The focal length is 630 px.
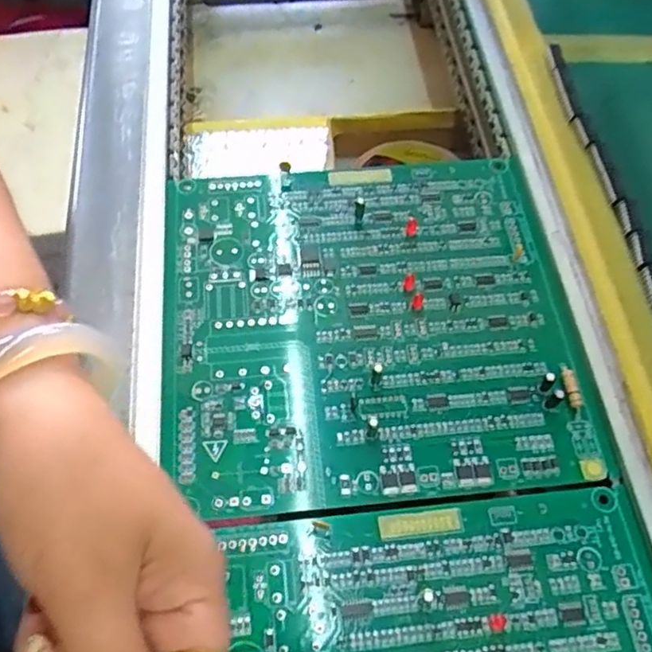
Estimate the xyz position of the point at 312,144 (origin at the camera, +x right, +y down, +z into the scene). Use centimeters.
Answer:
(-1.0, -14.0, 48.8)

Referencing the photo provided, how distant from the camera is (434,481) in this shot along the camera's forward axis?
264 millimetres

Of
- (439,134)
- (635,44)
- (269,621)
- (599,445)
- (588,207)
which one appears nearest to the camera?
(269,621)

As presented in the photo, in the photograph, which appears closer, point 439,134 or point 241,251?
point 241,251

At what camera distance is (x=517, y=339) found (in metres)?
0.295

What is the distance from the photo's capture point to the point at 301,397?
281mm

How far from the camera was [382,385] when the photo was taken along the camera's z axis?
283mm

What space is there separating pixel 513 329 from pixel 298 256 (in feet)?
0.358

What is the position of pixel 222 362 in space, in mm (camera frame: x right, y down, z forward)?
(-47, 17, 287)

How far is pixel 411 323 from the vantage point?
0.299 m

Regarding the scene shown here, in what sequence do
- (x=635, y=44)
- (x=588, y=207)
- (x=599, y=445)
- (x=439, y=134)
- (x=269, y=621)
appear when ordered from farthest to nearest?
1. (x=439, y=134)
2. (x=635, y=44)
3. (x=588, y=207)
4. (x=599, y=445)
5. (x=269, y=621)

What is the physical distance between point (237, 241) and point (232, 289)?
2.8 cm

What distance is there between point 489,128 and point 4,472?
309mm

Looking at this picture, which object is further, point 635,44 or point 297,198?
point 635,44

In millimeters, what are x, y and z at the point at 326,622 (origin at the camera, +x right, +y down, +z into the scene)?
(0, 111, 238)

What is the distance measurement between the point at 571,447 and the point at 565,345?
0.047 meters

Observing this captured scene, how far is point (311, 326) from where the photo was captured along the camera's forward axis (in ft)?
0.978

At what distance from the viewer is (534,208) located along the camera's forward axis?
12.85 inches

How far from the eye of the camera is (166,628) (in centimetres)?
18.0

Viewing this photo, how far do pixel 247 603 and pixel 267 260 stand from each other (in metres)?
0.156

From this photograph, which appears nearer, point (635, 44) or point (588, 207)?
point (588, 207)

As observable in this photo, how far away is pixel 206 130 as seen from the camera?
48.7cm

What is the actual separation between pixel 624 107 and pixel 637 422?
0.183m
